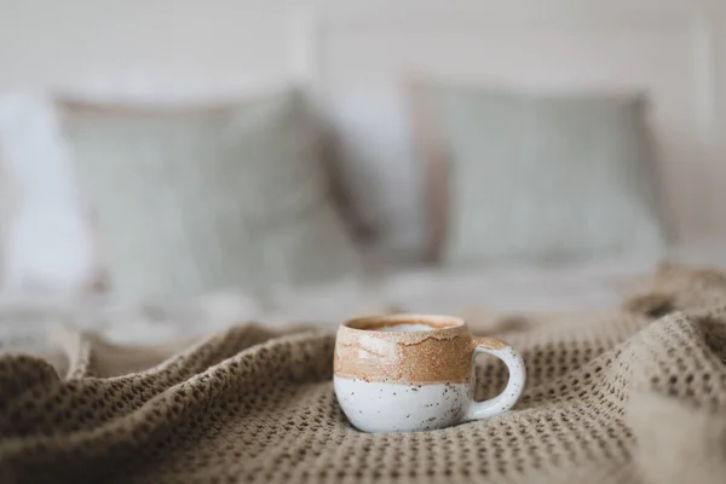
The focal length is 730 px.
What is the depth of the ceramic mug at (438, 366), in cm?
50.2
